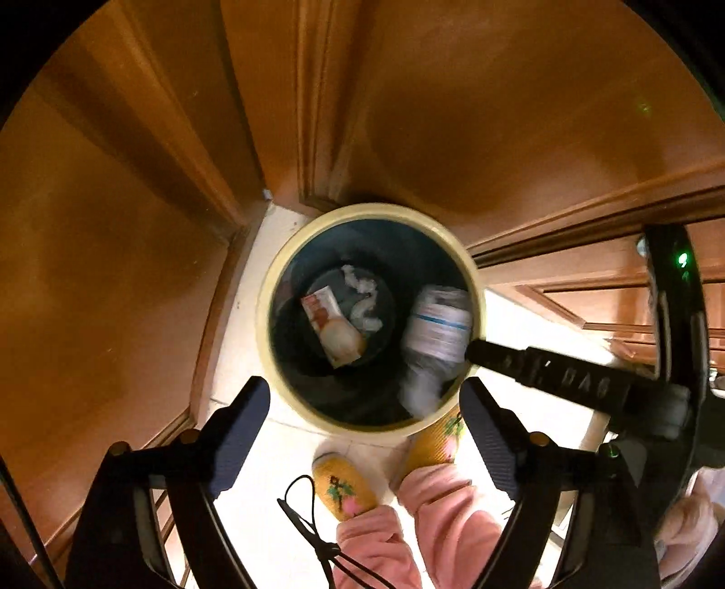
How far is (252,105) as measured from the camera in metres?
0.163

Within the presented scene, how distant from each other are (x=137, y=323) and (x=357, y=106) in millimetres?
212

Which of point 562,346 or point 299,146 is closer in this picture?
point 299,146

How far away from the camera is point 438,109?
14.3 centimetres

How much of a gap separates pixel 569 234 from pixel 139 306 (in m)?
0.342

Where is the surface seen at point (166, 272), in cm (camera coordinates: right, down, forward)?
(-13.8, -2.5, 16.3)

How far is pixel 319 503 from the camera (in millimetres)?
483

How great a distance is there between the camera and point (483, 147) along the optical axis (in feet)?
0.527

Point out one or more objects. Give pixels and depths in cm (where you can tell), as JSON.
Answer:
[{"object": "yellow slippers", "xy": [345, 492], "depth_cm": 44.1}, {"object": "plastic bottle", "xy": [437, 324]}, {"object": "wrapper", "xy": [333, 324]}, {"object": "round trash bin", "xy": [272, 290]}]

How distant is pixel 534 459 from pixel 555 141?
0.172 m

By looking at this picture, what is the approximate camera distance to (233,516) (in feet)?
1.449

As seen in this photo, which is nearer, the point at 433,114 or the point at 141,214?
the point at 141,214

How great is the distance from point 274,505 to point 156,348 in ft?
1.585

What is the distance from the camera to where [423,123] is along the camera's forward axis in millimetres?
161

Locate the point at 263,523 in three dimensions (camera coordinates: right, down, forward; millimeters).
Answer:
(-215, 479, 457)

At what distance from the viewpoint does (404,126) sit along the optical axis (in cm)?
17.2

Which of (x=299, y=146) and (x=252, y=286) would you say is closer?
(x=299, y=146)

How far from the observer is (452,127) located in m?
0.154
